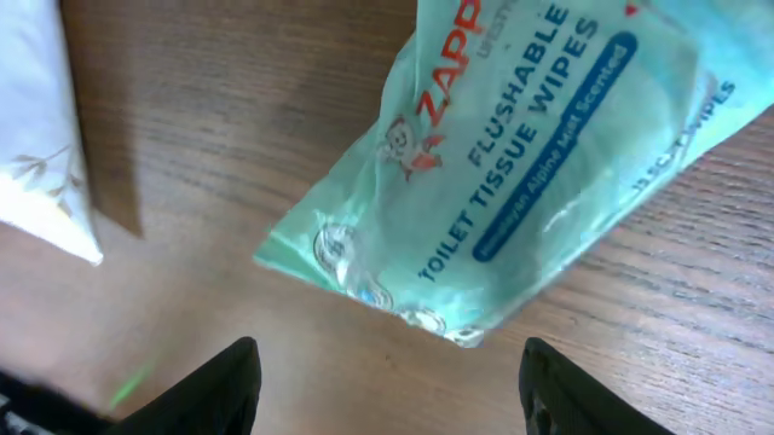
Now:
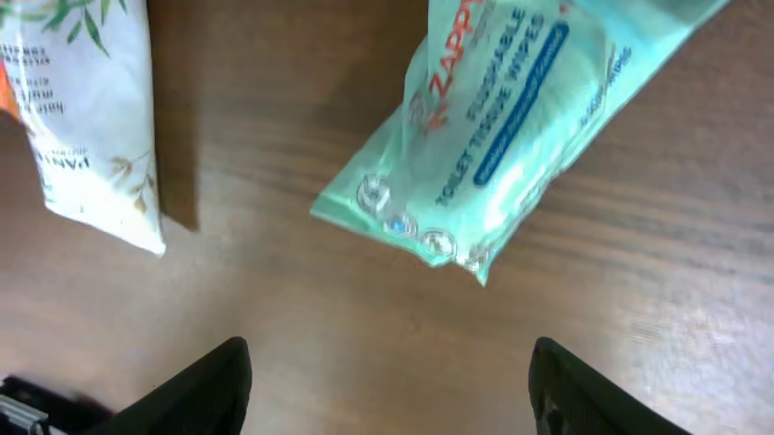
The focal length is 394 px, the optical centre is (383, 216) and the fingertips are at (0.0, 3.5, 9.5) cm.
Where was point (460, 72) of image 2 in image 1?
[463, 92]
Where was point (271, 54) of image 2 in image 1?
[212, 34]
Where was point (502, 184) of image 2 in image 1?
[513, 261]
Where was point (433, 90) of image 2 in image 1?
[422, 113]
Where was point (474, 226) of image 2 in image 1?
[469, 308]
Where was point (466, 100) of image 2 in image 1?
[469, 134]
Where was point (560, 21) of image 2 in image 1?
[624, 29]
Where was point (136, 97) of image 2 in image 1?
[44, 82]
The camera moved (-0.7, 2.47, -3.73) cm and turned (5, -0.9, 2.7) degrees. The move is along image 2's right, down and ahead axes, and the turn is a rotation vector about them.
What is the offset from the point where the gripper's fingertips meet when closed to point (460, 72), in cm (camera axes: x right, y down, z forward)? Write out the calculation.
Match in image 1: (463, 92)
Lens distortion: small
With the camera's turn undone = (463, 92) rotated by (-5, 0.9, -2.7) degrees = (462, 125)
Disparity in y = 125 - 72 = 53 px
Pixels from centre = 125 - 216 = -91 px
Depth = (focal length * move down - pixels from centre * move ahead) / disparity = (394 * 2.47 - (-91) * (-3.73)) / 53 = (973.18 - 339.43) / 53 = 633.75 / 53 = 12.0 cm
Right of the camera = (x - centre x) * depth / focal length = (460 - 383) * 12.0 / 394 = 2.3 cm
Down from the camera = (y - centre y) * depth / focal length = (72 - 216) * 12.0 / 394 = -4.4 cm
From the fingertips = (right, down, depth) - fingertips = (2.3, -4.4, 12.0) - (0.0, 3.5, 9.5) = (2.3, -7.9, 2.5) cm
Between the fingers? no
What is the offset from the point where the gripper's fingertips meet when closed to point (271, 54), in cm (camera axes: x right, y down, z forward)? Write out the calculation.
Match in image 1: (212, 34)
Lens distortion: small
With the camera's turn undone = (212, 34) rotated by (-5, 0.9, -2.7) degrees = (218, 83)
Disparity in x = 218 - 271 = -53 px
Pixels from centre = 218 - 383 = -165 px
Depth = (focal length * move right - pixels from centre * move ahead) / disparity = (394 * (-0.7) - (-165) * (-3.73)) / (-53) = (-275.8 - 615.45) / (-53) = -891.25 / (-53) = 16.8 cm
Right of the camera = (x - centre x) * depth / focal length = (271 - 383) * 16.8 / 394 = -4.8 cm
Down from the camera = (y - centre y) * depth / focal length = (54 - 216) * 16.8 / 394 = -6.9 cm
From the fingertips = (right, down, depth) - fingertips = (-4.8, -6.9, 16.8) - (0.0, 3.5, 9.5) = (-4.8, -10.4, 7.3) cm
Between the fingers? no
